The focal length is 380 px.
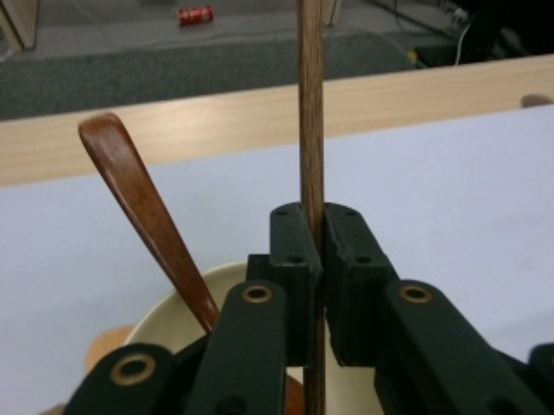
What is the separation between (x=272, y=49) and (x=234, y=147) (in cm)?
134.1

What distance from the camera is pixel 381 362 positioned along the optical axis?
0.245ft

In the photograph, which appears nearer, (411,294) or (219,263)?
(411,294)

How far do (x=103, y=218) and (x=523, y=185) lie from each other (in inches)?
12.50

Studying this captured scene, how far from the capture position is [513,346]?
0.731 feet

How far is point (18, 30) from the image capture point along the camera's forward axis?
130.1 centimetres

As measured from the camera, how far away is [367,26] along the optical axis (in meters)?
1.692

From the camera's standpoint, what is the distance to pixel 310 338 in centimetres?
7.8

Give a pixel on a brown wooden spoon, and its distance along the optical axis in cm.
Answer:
(142, 208), 14.5 cm

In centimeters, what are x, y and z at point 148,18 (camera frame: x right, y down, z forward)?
(-53.5, -78.7, 155.6)

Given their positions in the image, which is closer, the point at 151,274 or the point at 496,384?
the point at 496,384

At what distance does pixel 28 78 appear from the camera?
4.182 feet

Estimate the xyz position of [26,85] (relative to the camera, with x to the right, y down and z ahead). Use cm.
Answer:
(-83.7, -40.8, 125.5)

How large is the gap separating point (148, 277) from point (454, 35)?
1.927 metres

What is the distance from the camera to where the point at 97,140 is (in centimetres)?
14.0

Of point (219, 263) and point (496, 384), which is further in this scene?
point (219, 263)

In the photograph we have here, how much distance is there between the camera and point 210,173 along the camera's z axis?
27.5 centimetres

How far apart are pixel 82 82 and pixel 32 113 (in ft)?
0.656

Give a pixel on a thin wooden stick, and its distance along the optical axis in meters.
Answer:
(312, 111), 0.100 meters
